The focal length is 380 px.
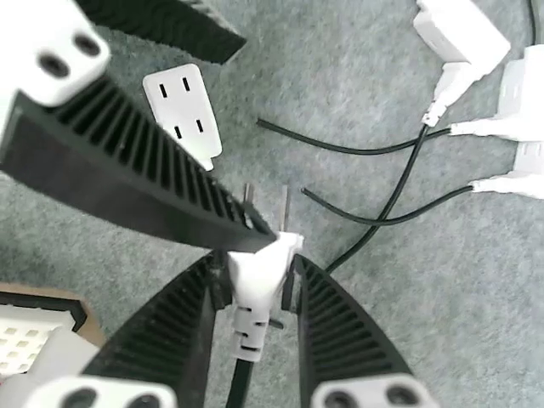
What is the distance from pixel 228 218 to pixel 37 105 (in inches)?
1.80

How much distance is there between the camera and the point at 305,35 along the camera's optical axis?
8.65 inches

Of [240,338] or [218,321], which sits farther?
[218,321]

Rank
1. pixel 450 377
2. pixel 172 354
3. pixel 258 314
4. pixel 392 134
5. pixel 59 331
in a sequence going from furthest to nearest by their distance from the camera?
pixel 450 377, pixel 392 134, pixel 59 331, pixel 258 314, pixel 172 354

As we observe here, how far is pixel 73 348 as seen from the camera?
20.5cm

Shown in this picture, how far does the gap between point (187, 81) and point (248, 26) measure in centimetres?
4.9

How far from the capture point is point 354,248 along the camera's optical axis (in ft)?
0.857

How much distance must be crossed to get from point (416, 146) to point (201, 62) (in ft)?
0.458

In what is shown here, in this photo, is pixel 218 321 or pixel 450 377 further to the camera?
pixel 450 377

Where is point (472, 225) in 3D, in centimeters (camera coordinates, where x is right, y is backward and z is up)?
(13.9, -27.9, -1.5)

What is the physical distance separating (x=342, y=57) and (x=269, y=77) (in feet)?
0.148

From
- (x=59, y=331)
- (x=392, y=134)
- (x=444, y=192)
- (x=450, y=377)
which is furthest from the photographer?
(x=450, y=377)

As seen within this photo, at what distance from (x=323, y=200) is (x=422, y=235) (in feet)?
0.261

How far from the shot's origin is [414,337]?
295 millimetres

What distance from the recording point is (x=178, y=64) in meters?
0.211

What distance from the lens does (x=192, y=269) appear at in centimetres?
11.2

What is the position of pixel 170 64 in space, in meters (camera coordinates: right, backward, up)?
(-0.060, -0.210, 0.077)

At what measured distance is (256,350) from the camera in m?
0.120

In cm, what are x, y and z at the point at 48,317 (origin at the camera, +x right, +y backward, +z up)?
(-13.5, -22.3, -6.6)

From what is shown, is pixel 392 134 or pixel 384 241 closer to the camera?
pixel 392 134

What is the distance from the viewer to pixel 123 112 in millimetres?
84

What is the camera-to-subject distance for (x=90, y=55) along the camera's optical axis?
76 millimetres

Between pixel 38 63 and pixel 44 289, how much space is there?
0.203 metres
